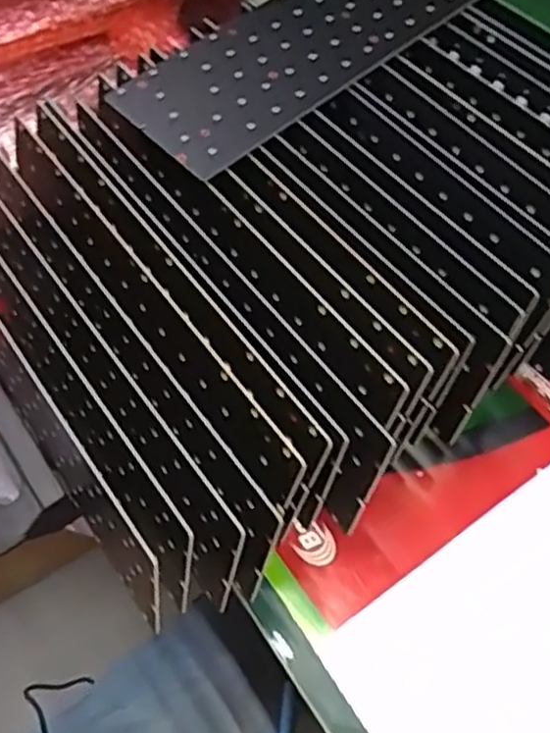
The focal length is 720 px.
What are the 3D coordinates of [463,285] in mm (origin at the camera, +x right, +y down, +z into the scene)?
(95, -42, 366)

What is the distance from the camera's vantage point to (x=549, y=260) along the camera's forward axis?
1.205ft

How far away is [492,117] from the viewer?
0.43 m

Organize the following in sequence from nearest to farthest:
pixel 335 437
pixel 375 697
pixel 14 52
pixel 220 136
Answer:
pixel 335 437
pixel 375 697
pixel 220 136
pixel 14 52

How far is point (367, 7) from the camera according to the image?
1.502ft

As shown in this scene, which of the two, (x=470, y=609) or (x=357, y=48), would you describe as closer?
(x=470, y=609)

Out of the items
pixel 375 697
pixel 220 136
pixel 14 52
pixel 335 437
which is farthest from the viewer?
pixel 14 52

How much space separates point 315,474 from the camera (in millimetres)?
330

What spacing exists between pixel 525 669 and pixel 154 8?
49.4cm

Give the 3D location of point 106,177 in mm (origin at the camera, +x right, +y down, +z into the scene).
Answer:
(-95, -106, 397)

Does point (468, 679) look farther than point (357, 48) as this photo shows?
No

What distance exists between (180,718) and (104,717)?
0.06 m

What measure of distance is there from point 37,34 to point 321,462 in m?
0.36

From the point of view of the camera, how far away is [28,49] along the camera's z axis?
1.591ft

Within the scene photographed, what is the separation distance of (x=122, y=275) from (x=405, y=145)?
0.18m

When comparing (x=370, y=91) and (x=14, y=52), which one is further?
(x=14, y=52)

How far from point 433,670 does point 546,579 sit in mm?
79

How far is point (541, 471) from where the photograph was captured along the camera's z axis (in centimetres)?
42.2

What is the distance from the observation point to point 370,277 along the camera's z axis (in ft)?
1.17

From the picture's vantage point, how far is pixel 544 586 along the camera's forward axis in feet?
1.28

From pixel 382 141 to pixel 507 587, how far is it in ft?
0.85

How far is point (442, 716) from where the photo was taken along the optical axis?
35.5 centimetres

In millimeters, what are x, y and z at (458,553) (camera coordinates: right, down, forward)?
(99, 101, 398)
